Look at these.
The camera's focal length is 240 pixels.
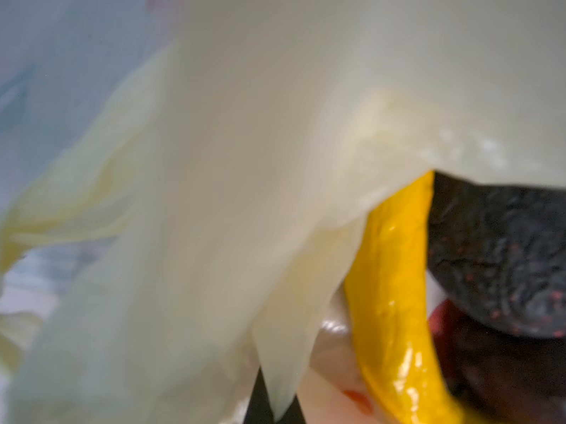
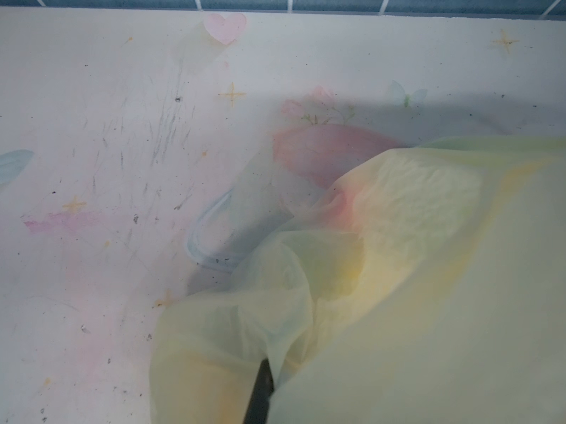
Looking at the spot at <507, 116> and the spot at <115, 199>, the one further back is the spot at <507, 116>.
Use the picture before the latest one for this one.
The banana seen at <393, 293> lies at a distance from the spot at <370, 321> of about 0.012 m.
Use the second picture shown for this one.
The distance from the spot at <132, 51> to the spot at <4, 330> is 0.294 m.
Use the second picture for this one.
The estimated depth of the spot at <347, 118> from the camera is 0.273 m.
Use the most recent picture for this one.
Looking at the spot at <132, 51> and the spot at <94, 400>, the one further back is the spot at <132, 51>.
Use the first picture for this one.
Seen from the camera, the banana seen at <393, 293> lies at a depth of 0.074 m.
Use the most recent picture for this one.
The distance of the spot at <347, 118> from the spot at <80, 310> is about 0.316 m.
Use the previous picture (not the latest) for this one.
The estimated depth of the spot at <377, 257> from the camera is 0.075 m.
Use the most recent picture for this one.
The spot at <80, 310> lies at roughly 0.198 m from the camera.
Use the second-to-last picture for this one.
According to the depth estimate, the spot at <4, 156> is 0.085 m from the camera.
